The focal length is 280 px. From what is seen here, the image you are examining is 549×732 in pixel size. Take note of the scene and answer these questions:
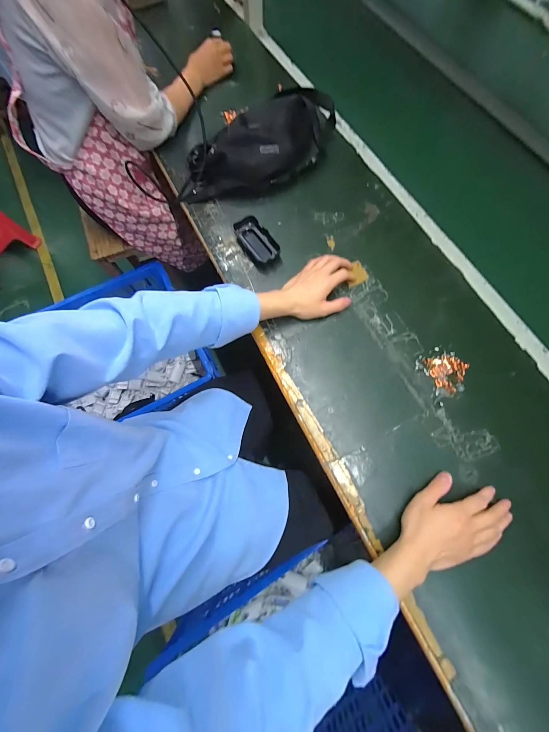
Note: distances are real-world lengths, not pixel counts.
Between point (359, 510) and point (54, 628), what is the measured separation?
365 mm

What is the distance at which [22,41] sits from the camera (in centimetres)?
46.1

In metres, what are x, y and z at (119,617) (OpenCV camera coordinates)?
(-0.147, 0.240, 0.269)

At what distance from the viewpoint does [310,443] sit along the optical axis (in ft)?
1.520

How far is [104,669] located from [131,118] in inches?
32.09

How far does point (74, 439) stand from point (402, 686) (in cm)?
100.4

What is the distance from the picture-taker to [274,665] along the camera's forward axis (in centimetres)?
28.4

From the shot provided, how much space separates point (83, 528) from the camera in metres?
0.271

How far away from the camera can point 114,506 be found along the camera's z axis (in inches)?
12.68

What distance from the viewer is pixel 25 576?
20.5 centimetres

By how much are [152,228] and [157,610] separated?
82.7 cm

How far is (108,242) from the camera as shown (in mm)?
809

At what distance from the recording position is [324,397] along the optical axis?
48.8 cm

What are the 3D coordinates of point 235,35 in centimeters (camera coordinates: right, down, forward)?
(-10.5, -88.9, 76.1)

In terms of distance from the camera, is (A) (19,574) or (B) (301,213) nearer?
(A) (19,574)

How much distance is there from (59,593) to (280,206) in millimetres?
662

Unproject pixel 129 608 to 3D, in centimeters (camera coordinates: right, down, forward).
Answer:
(-14.7, 24.7, 28.8)

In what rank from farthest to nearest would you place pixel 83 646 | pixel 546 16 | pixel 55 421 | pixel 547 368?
1. pixel 546 16
2. pixel 547 368
3. pixel 55 421
4. pixel 83 646

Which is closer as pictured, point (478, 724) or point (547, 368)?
point (478, 724)

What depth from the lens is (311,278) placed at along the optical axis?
19.94 inches

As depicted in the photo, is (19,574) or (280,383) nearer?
(19,574)

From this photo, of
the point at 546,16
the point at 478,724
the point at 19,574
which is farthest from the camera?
the point at 546,16

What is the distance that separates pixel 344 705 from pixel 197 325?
108.0cm
